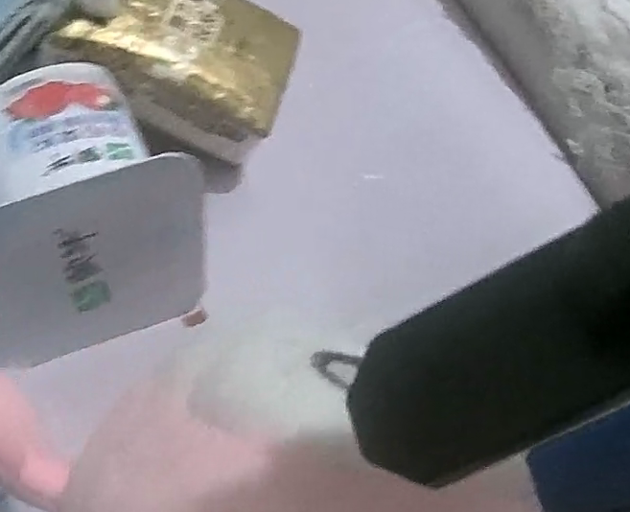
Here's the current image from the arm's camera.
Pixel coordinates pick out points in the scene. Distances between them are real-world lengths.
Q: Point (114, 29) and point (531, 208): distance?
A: 14.8 cm
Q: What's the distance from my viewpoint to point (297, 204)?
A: 23.0 cm
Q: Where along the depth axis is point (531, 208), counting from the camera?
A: 23.9 cm
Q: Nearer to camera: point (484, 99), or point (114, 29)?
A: point (114, 29)
